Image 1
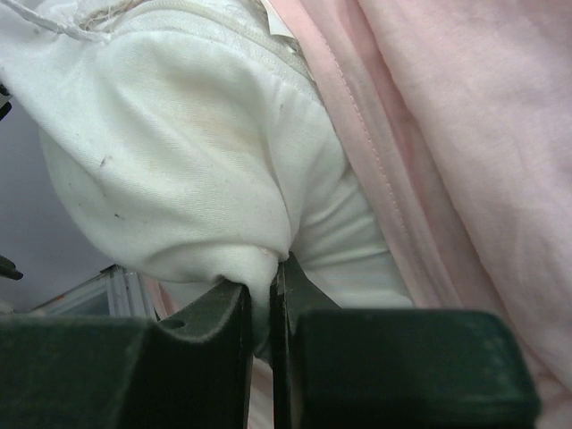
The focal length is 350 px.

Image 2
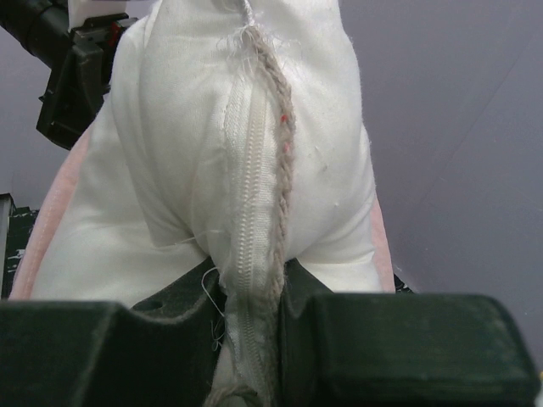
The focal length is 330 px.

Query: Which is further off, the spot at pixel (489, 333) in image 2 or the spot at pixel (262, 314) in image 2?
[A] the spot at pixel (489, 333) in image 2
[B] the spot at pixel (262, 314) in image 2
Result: [B]
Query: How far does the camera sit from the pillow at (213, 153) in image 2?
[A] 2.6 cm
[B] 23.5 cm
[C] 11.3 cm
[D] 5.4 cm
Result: [C]
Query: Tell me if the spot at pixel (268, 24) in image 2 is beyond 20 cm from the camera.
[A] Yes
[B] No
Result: [B]
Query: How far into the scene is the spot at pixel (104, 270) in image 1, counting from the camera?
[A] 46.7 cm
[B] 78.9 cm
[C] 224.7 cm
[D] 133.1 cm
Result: [B]
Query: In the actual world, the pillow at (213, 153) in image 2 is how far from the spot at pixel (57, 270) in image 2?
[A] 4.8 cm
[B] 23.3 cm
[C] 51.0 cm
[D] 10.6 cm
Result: [D]
